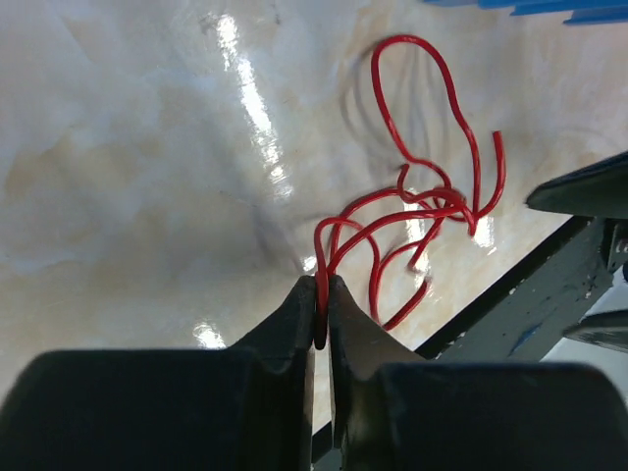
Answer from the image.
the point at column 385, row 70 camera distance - 14.8 centimeters
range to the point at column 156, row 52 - 10.4 centimeters
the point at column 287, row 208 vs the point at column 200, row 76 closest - The point at column 200, row 76
